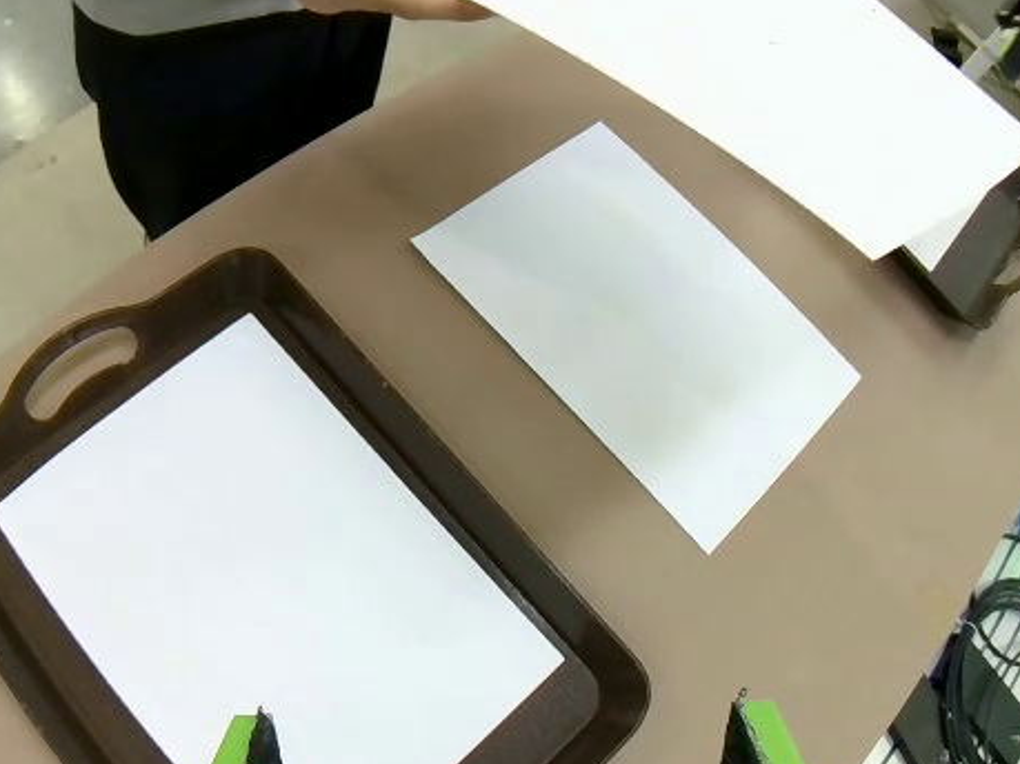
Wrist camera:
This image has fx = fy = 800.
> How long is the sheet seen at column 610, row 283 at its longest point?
29.4 cm.
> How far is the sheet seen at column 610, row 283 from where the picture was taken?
56.5 cm.
